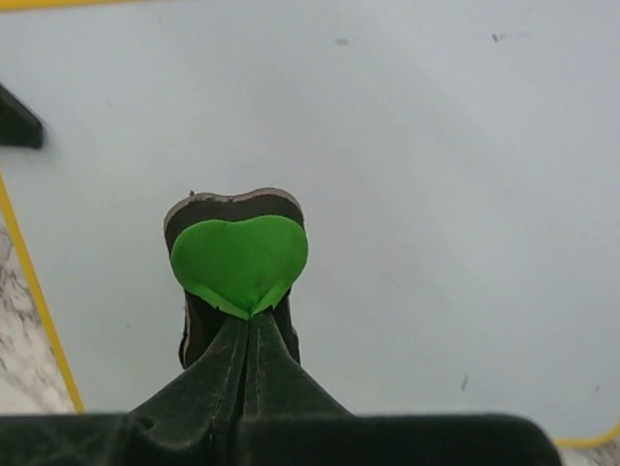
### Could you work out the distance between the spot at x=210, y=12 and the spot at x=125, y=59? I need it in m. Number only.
0.042

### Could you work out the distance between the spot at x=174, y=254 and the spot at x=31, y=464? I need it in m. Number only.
0.105

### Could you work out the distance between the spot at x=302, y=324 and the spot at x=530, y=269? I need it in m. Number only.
0.126

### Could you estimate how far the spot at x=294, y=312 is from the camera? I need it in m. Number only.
0.292

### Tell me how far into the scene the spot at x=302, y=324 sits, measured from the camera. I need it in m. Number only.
0.296

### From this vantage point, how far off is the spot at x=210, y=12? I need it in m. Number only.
0.218

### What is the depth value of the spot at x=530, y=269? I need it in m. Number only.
0.285

